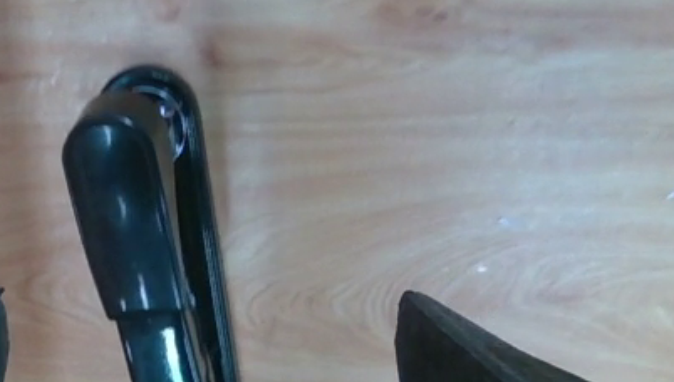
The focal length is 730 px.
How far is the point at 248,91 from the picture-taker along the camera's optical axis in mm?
249

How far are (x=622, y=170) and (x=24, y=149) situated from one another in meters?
0.207

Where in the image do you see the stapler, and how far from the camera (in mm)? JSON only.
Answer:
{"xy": [153, 278], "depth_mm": 203}

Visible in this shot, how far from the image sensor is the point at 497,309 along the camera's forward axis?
271mm

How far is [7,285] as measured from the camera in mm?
262

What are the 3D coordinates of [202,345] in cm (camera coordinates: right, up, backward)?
(-4.5, -5.2, -23.8)

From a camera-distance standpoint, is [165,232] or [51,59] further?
[51,59]

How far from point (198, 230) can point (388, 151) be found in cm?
7.0

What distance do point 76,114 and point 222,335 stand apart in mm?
96

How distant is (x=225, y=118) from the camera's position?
25.1cm

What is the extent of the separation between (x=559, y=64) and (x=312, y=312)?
0.388ft

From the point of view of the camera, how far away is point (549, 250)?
26.7cm

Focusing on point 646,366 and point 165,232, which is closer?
point 165,232

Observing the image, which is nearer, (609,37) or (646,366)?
(609,37)

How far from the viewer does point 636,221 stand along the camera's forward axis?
0.266 m

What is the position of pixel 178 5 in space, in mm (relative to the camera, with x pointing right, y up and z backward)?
(-54, 63, -242)

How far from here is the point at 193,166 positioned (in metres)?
0.243

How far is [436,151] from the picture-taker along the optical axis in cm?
25.7
